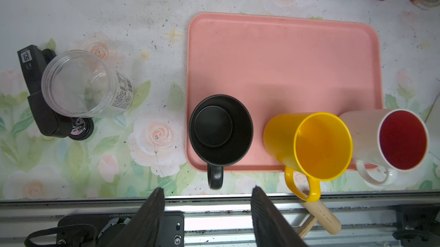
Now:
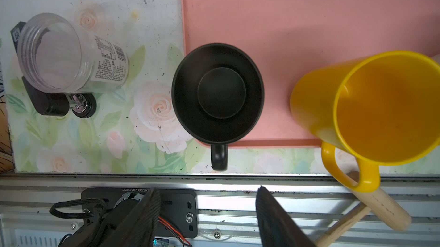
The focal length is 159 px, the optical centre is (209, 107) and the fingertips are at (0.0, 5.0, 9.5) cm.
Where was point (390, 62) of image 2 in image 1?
[323, 117]
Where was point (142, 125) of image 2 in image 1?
[139, 150]
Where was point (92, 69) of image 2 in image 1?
[112, 99]
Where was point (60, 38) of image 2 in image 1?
[86, 70]
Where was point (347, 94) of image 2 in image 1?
[300, 134]
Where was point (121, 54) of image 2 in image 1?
[130, 85]
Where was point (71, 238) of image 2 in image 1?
out of view
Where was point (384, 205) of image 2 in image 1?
[325, 215]
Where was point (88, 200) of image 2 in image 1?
[72, 227]
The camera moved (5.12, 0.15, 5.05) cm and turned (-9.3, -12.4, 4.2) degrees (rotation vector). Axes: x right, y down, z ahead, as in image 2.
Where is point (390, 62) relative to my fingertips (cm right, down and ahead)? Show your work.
In image 1: (323, 117)
Lens distortion: small, but non-square pixels can throw off triangulation
Estimated depth ≈ 12.6 cm
Right of the camera ≈ 14.4 cm
Down from the camera ≈ -3.4 cm
From the fingertips = (right, down, depth) - fingertips = (14.4, -3.4, 12.6) - (0.0, 5.0, 9.5) = (14.4, -8.4, 3.1) cm
If I closed now, would that point be between the fingertips? no
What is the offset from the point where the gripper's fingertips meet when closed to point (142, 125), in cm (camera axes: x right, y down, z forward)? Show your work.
In image 1: (139, 150)
Lens distortion: small
Corrected for the turn = (139, 150) rotated by (9.3, 12.4, -4.2) degrees = (181, 125)
Disparity in x = 181 - 142 = 39 px
Pixels from centre = 181 - 209 = -28 px
Depth = (focal length · move right - pixels from centre · move ahead) / disparity = (159 · 5.12 - (-28) · 5.05) / 39 = (814.08 - (-141.4)) / 39 = 955.48 / 39 = 24.5 cm
Right of the camera ≈ -10.2 cm
Down from the camera ≈ 2.6 cm
From the fingertips = (right, down, depth) - fingertips = (-10.2, 2.6, 24.5) - (0.0, 5.0, 9.5) = (-10.2, -2.4, 15.0) cm
If I closed now, would that point be between the fingertips? no
